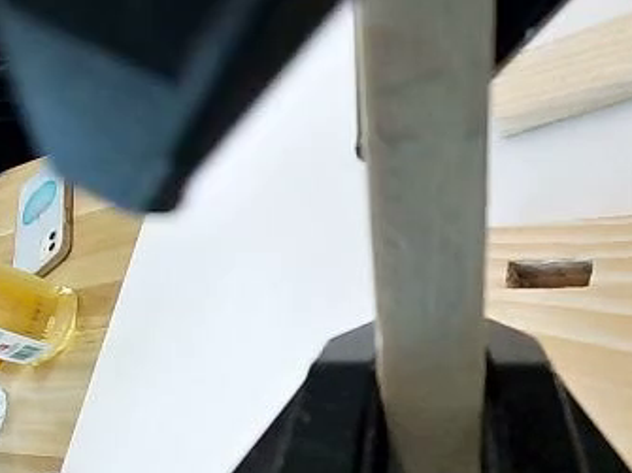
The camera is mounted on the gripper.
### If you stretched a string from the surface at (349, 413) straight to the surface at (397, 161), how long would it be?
Roughly 3.0 cm.

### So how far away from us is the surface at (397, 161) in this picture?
Estimated at 6.0 cm.

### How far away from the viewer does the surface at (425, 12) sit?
That's 5.5 cm.

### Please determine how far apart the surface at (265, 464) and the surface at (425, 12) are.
Around 5.0 cm, point to point.

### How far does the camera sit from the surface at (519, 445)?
I'd estimate 5.9 cm.

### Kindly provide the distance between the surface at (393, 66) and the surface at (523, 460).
It comes to 4.4 cm.

